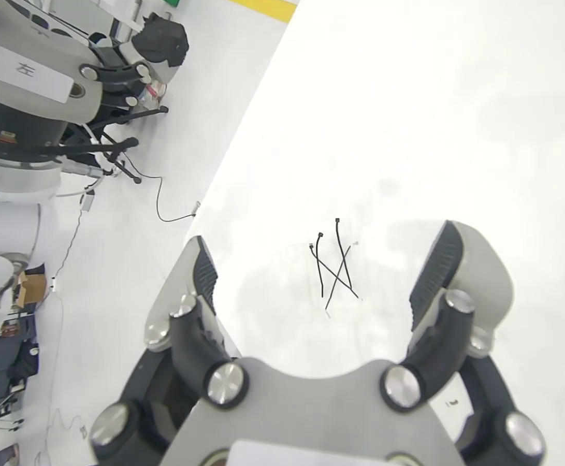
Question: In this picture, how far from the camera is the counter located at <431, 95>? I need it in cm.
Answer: 22.7

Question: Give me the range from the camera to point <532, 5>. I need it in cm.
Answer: 17.2

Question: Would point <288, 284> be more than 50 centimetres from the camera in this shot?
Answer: no

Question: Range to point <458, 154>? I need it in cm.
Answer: 21.0

